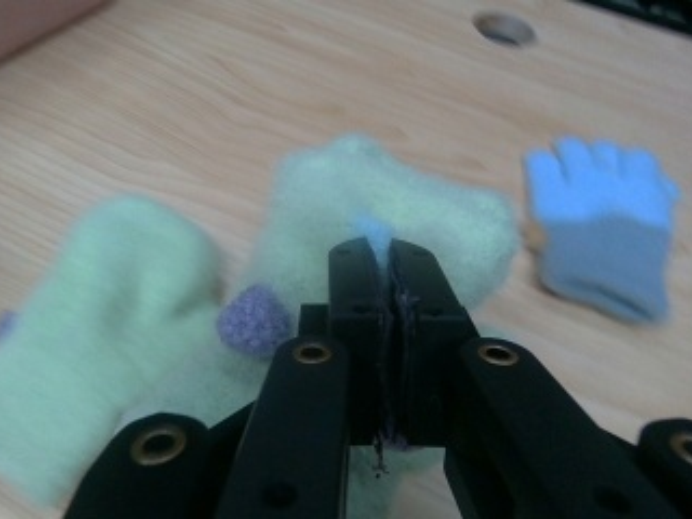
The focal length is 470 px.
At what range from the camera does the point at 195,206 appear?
0.233 m

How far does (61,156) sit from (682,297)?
1.070 ft

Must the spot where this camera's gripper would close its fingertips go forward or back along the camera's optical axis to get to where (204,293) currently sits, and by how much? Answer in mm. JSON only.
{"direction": "forward", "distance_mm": 73}

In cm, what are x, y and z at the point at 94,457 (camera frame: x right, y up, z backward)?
(-8.4, -6.6, -15.4)

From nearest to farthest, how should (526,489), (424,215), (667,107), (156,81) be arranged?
1. (526,489)
2. (424,215)
3. (156,81)
4. (667,107)

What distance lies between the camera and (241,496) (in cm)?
4.7

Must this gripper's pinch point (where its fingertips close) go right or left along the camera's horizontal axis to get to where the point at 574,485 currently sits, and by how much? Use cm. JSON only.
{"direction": "right", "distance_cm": 1.7}

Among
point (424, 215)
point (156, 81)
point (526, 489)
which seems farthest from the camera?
point (156, 81)

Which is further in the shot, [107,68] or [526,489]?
[107,68]

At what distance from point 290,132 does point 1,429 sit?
0.196m

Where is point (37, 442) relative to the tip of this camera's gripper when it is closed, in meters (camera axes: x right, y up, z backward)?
(-0.105, -0.053, -0.036)

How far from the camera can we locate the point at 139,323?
17.3 centimetres

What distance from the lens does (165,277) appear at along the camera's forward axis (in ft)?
0.594

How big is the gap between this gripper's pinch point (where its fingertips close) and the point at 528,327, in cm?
13.4

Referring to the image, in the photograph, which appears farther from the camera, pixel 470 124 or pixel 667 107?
pixel 667 107

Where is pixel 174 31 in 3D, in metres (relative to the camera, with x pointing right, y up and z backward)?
(-0.118, 0.157, -0.317)

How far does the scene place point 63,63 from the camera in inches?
11.14

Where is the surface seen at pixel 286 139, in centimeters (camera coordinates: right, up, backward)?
(-3.4, 6.9, -26.9)

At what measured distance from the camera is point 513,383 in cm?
6.4

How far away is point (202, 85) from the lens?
287mm

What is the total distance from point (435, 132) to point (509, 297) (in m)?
0.116

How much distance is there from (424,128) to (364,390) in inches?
9.50

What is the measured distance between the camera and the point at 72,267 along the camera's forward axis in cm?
18.2

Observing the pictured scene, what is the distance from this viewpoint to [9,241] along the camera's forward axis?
0.682 ft

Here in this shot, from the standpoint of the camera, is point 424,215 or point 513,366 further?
point 424,215

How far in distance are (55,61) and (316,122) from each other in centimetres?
16.8

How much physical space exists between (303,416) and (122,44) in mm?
325
